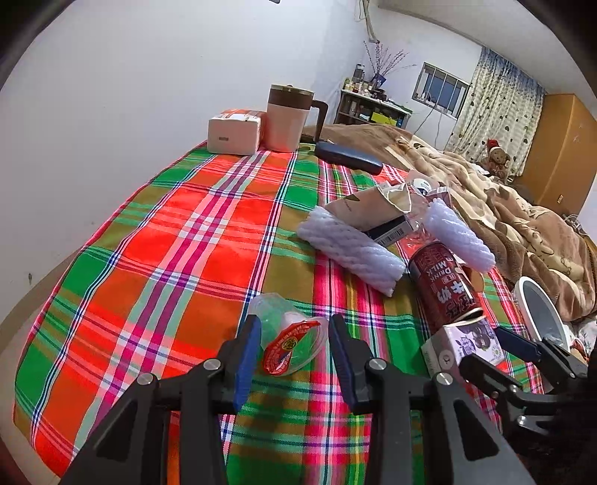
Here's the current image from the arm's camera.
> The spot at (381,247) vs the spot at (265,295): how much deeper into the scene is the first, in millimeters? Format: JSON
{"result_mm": 43}
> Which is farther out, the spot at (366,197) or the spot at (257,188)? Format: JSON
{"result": "spot at (257,188)"}
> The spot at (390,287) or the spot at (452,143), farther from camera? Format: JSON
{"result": "spot at (452,143)"}
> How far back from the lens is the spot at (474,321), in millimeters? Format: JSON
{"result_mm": 147}
